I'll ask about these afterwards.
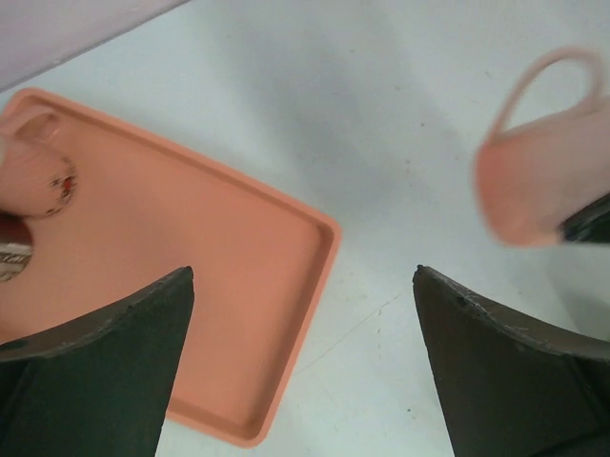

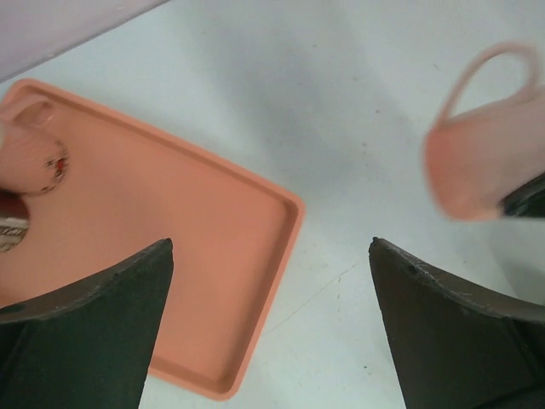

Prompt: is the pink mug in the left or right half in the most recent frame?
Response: Left.

